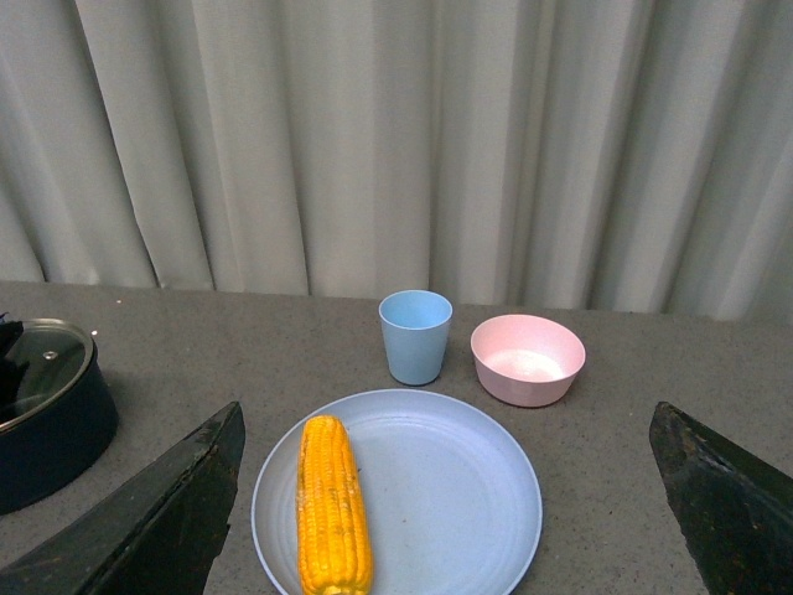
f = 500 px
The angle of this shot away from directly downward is 60°.
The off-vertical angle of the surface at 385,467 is 89°.
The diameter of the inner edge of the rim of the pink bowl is 11 cm.
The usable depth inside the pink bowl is 4 cm.
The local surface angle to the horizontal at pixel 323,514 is 6°.
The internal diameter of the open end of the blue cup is 7 cm.
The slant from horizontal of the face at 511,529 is 27°.
